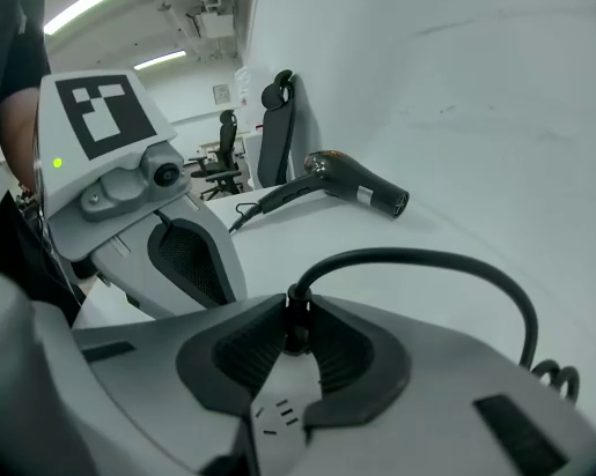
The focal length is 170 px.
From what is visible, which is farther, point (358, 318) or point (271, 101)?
point (271, 101)

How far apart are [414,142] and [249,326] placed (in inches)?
14.14

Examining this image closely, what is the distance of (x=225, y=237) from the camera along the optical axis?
136 mm

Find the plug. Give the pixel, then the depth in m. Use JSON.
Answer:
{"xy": [296, 327], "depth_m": 0.109}

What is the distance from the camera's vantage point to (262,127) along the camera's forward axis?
1.075 m

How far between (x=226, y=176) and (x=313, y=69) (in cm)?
82.9

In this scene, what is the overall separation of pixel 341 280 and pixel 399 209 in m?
0.150

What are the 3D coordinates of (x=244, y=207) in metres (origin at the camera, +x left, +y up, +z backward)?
(0.113, 0.063, -0.358)

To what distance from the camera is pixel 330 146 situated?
553 millimetres

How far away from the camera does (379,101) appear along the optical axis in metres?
0.283

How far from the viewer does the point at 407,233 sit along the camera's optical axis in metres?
0.232

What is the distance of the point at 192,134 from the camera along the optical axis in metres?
3.589

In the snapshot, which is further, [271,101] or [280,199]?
[271,101]

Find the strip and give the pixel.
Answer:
(286, 411)

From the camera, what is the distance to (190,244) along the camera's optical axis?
0.119 metres

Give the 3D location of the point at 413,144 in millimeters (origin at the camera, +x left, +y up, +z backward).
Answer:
(-212, 164, -254)

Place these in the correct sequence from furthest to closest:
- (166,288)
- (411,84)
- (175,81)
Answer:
(175,81), (411,84), (166,288)

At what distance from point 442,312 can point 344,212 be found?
210 millimetres

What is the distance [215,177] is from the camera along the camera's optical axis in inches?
41.33
